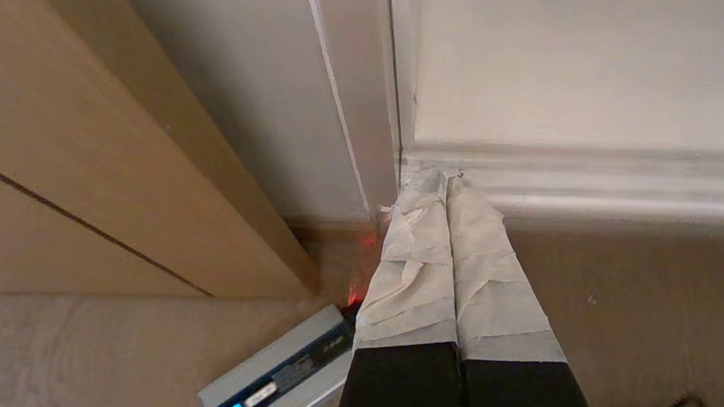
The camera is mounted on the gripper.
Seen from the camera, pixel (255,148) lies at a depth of 56 cm.
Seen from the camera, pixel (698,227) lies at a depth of 66 cm.
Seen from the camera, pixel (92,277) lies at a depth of 64 cm.
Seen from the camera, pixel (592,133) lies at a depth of 68 cm.
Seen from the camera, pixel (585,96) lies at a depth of 71 cm.
